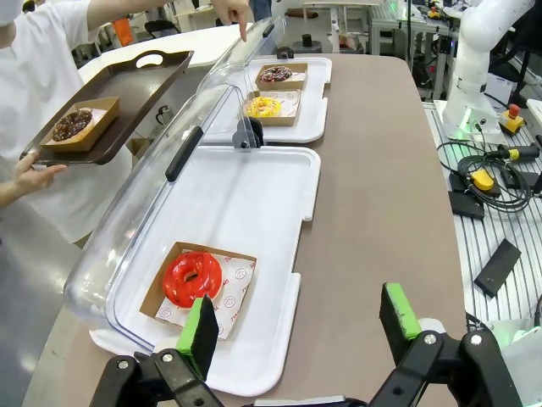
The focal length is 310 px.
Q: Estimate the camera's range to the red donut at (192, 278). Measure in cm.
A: Roughly 43.2 cm.
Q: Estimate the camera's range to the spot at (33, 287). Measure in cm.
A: Roughly 155.3 cm.
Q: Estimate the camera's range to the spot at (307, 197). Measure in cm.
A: Roughly 51.9 cm.
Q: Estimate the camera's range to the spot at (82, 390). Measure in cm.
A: Roughly 35.0 cm.
